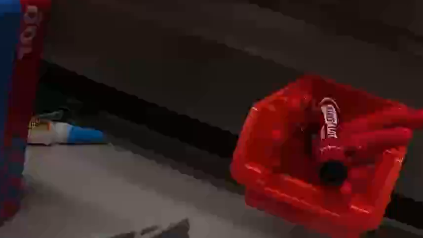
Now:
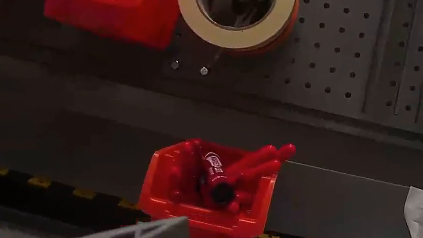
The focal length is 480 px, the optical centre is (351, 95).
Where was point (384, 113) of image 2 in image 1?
out of view
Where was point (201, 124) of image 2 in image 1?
[326, 56]
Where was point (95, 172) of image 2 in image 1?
[203, 100]
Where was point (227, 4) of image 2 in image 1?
out of view
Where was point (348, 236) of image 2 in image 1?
out of view
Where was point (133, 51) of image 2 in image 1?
out of view
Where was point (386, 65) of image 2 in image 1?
out of view
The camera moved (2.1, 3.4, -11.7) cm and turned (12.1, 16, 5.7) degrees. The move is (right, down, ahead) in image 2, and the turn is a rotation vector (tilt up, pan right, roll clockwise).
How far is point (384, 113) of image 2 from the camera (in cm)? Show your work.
Same point in image 1: out of view, so can't triangulate
Depth: about 58.8 cm
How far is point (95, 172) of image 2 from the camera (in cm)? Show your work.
Same point in image 1: (203, 100)
Lens distortion: too large to triangulate
Depth: about 52.5 cm
